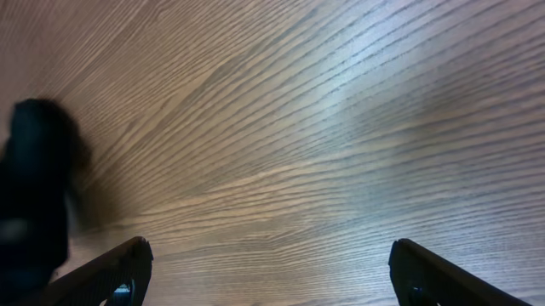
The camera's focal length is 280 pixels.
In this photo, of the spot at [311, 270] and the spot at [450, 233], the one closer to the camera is the spot at [450, 233].
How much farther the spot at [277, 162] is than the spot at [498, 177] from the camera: 7.6 cm.
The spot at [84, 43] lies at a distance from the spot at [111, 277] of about 38.8 cm.
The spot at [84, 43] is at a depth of 35.6 cm.
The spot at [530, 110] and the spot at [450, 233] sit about 11.4 cm from each other.
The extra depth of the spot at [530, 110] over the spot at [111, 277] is 12.1 cm.
